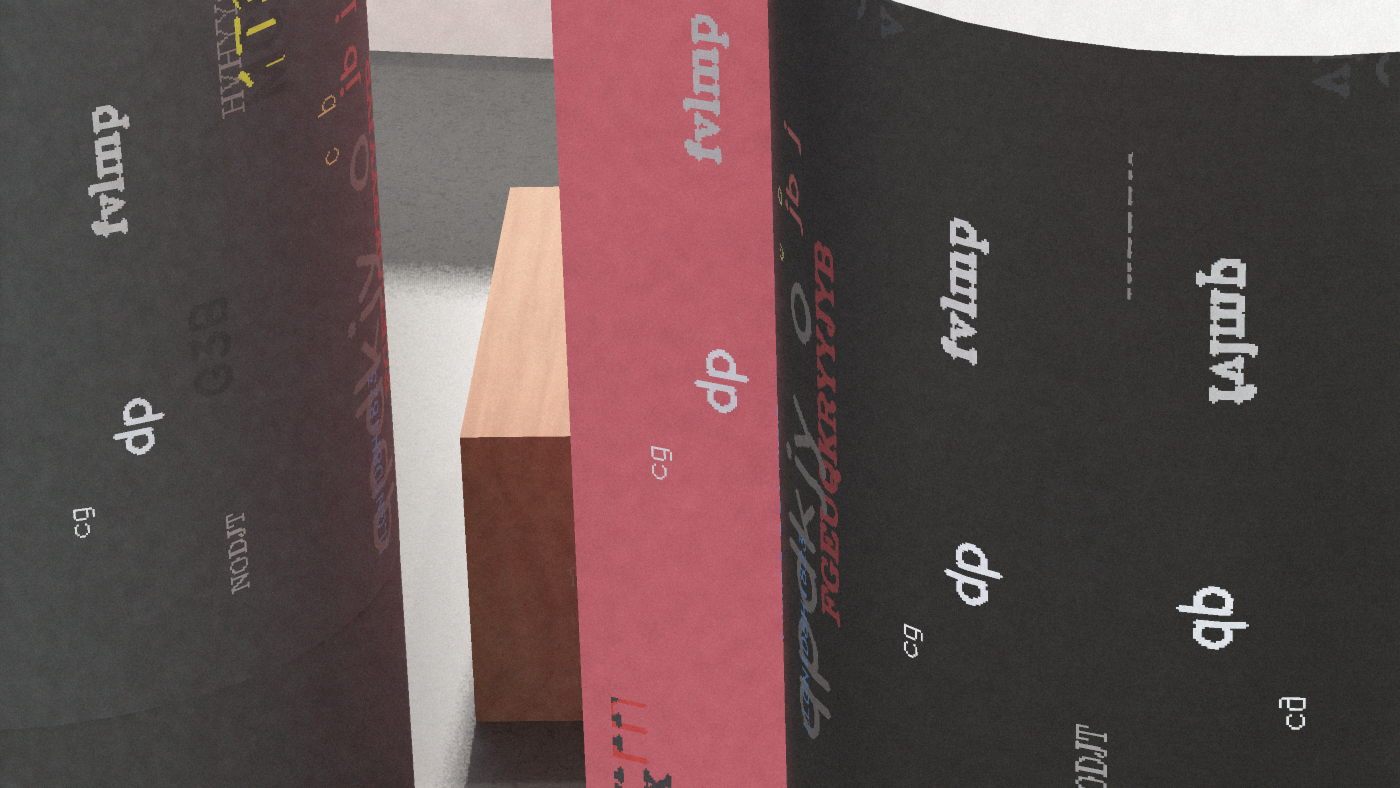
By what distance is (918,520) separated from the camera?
1.284 feet

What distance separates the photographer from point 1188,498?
376 millimetres

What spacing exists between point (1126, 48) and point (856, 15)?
27 millimetres

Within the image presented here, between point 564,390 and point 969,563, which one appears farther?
point 564,390

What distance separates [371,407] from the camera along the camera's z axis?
527 mm

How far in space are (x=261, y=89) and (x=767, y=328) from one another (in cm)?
6.1

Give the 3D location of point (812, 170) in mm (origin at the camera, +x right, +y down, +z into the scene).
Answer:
(10, -19, 392)

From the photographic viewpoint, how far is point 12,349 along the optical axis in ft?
1.60

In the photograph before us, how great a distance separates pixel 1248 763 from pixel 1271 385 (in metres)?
0.04

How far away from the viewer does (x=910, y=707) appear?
400 mm

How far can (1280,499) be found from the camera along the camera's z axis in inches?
14.76

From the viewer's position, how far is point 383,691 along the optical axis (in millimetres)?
540

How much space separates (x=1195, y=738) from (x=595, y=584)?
143 mm

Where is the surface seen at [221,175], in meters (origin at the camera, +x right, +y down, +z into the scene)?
(-0.052, -0.024, 0.492)

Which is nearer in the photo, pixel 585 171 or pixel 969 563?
pixel 969 563

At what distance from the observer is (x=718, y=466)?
503 mm

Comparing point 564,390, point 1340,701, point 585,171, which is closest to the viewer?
point 1340,701

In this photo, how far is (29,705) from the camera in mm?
505

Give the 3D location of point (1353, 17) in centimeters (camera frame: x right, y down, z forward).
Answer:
(5.1, -3.0, 35.8)

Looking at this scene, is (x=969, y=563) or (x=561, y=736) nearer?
(x=969, y=563)

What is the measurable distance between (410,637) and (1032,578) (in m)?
0.24

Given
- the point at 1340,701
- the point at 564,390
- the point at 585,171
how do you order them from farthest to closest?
the point at 564,390 → the point at 585,171 → the point at 1340,701

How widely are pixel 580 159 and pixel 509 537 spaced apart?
94 millimetres
